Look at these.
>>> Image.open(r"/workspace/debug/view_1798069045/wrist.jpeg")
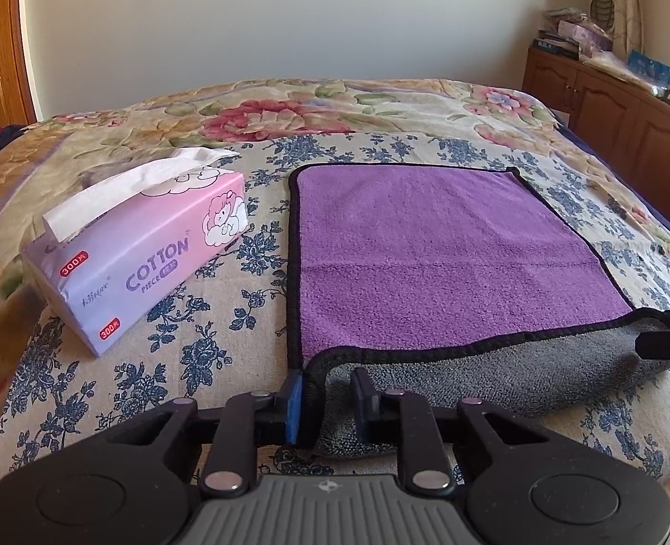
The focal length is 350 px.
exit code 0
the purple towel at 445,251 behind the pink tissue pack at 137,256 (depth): 8.1 cm
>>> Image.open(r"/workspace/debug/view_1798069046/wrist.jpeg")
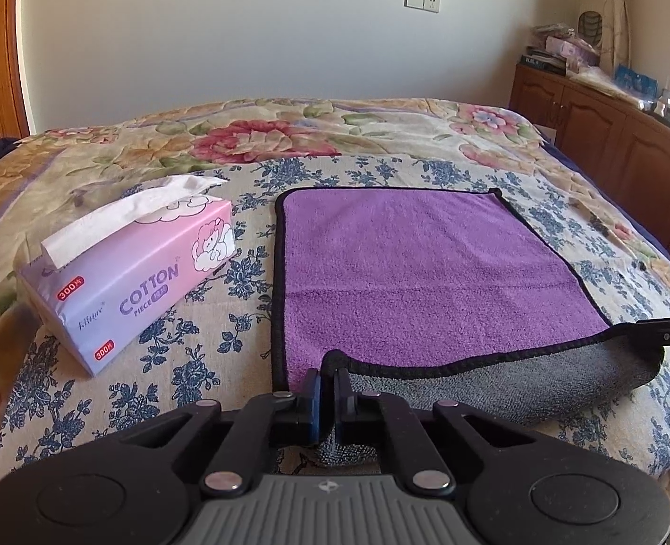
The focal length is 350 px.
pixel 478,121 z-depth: 84.3 cm
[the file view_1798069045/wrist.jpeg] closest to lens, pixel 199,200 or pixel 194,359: Pixel 194,359
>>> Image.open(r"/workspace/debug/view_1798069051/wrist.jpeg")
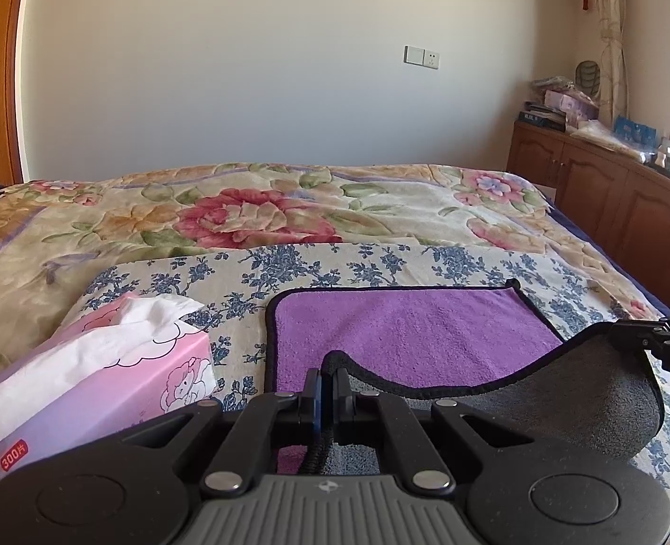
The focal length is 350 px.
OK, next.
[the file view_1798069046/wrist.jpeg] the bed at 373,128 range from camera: 72.6 cm
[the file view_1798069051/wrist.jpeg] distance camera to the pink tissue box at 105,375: 14.3 cm
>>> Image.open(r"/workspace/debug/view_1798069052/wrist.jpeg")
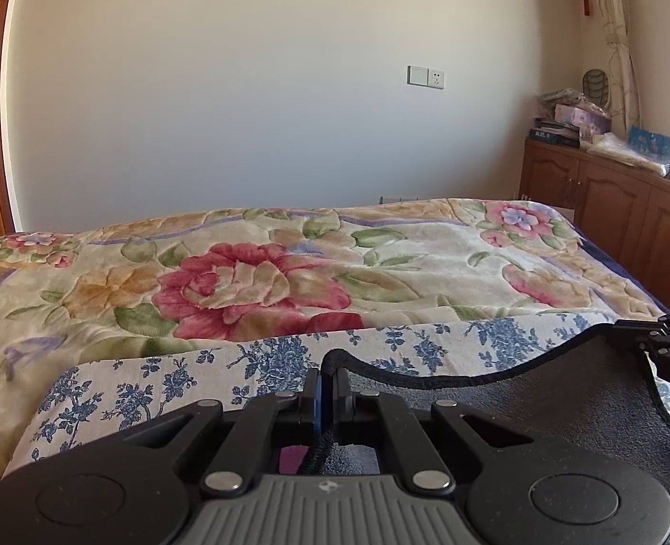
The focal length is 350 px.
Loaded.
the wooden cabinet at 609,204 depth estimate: 105.8 cm
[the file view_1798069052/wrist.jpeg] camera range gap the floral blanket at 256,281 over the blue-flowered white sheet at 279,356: 17.8 cm
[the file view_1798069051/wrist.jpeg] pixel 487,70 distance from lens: 144.2 cm
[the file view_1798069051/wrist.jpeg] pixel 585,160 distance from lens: 116.0 cm
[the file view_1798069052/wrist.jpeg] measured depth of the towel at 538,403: 19.3 cm
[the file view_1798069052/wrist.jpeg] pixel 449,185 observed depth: 156.8 cm
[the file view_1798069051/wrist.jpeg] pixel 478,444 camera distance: 6.8 cm
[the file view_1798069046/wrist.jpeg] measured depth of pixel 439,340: 22.7 cm
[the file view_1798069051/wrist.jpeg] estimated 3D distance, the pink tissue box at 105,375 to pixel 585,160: 164.8 cm
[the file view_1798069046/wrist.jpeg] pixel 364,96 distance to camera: 153.9 cm
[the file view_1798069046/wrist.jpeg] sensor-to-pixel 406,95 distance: 155.8 cm
